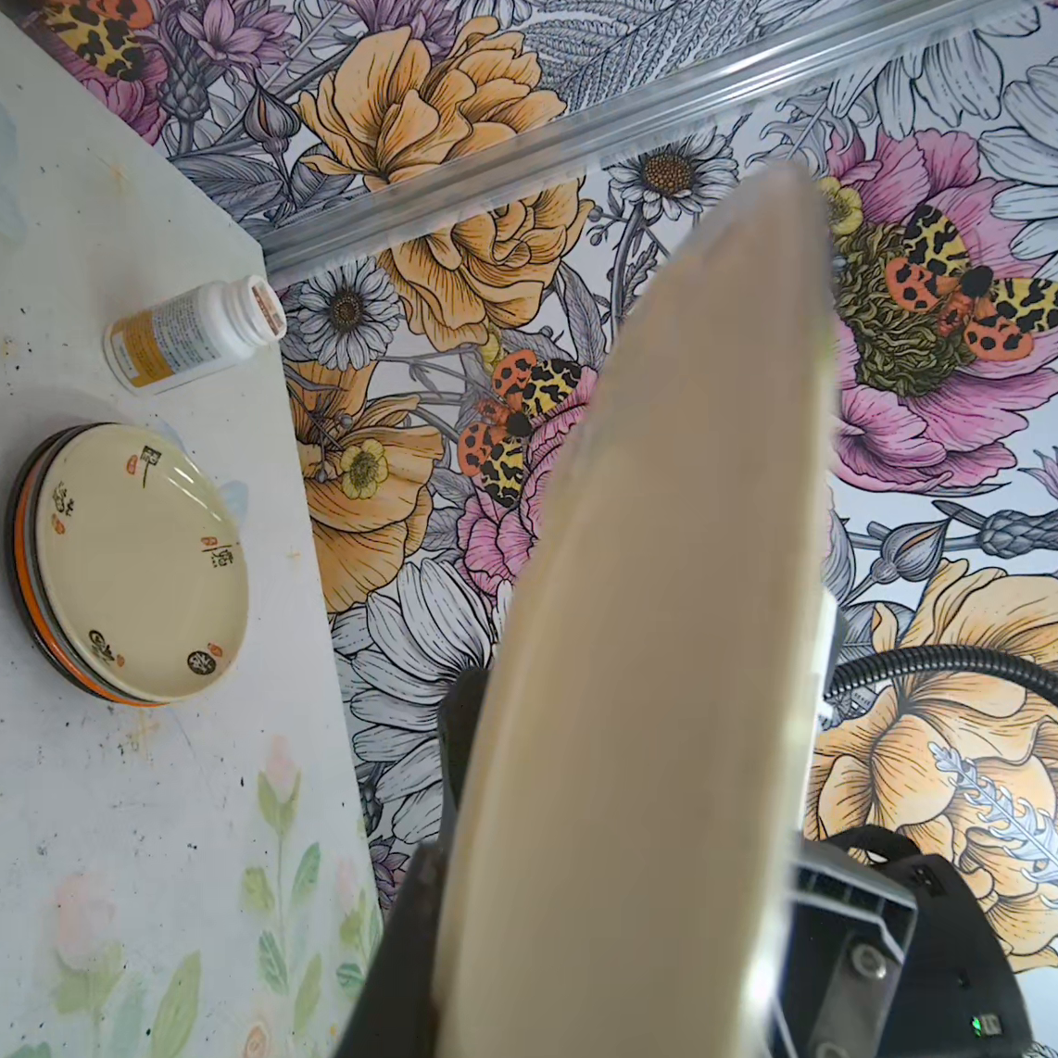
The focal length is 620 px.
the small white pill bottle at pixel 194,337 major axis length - 12 centimeters
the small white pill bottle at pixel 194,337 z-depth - 39 centimeters
